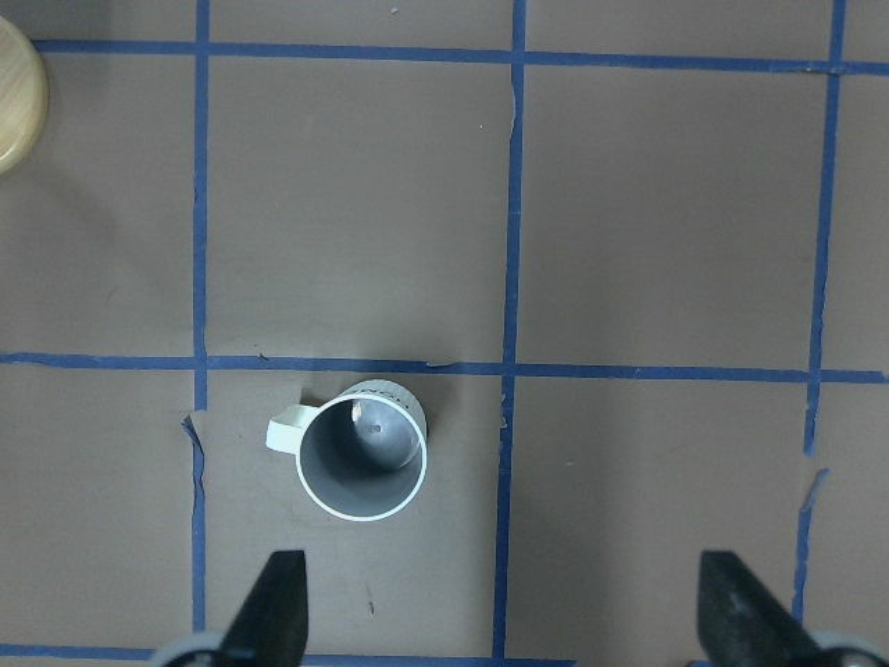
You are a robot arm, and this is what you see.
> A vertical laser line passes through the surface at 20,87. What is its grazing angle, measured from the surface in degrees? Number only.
84
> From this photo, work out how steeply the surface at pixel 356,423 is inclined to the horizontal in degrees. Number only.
2
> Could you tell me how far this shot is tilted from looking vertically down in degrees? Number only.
3
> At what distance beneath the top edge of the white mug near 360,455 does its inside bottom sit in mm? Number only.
90
